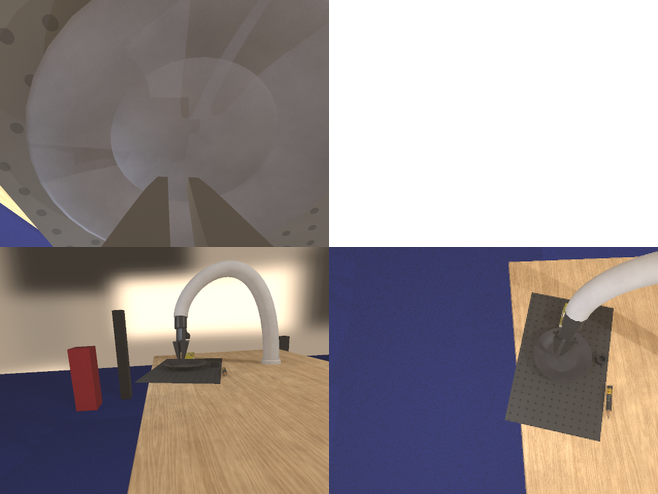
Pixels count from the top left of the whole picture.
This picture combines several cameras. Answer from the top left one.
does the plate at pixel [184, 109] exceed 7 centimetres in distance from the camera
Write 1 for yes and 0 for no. 1
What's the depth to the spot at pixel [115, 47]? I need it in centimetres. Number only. 12
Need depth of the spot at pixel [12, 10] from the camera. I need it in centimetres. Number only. 12
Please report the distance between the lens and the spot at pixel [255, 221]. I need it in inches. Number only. 8
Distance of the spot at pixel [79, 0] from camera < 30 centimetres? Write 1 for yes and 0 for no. 1
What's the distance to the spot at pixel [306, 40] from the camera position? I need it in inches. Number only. 5
